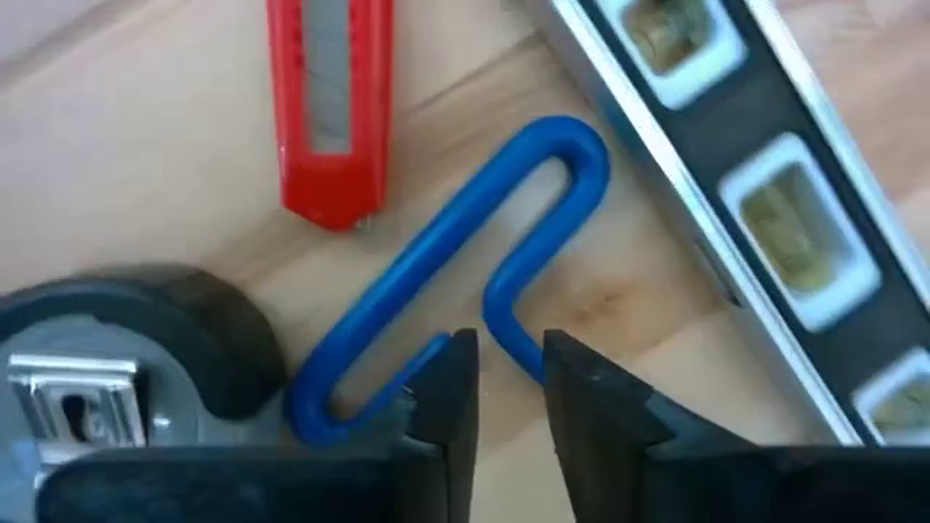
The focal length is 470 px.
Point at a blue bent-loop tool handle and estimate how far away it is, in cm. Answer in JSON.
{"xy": [557, 137], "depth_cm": 11.1}
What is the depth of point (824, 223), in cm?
11.0
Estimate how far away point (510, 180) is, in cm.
11.3
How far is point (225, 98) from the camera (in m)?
0.112
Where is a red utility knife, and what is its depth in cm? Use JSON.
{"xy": [330, 34], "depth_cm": 10.4}
